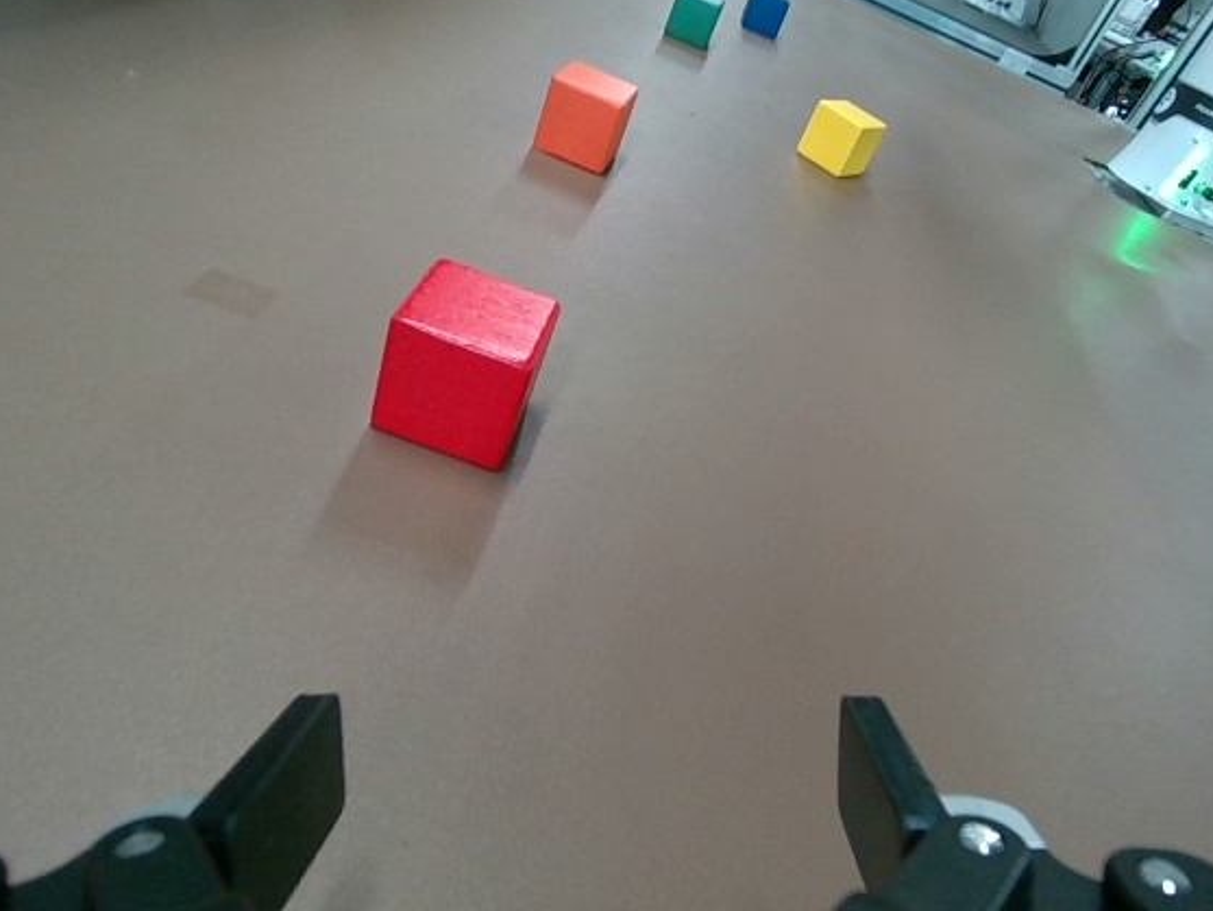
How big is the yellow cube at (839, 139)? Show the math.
True span ≈ 6.1 cm
Opposite edges: (823, 166), (859, 107)
Span in the image = √((859 − 823)² + (166 − 107)²) = 69 px
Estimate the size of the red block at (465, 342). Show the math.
True span ≈ 6.7 cm
Opposite edges: (429, 445), (490, 275)
Span in the image = √((490 − 429)² + (445 − 275)²) = 181 px
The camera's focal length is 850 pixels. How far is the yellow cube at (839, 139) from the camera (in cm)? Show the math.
Distance = focal length × true span / span in the image = 850 × 6.1 / 69 = 75.1 cm
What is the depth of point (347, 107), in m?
0.498
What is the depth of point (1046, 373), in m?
0.567
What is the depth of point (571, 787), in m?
0.225
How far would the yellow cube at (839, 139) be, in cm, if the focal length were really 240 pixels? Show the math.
Distance = focal length × true span / span in the image = 240 × 6.1 / 69 = 21.2 cm
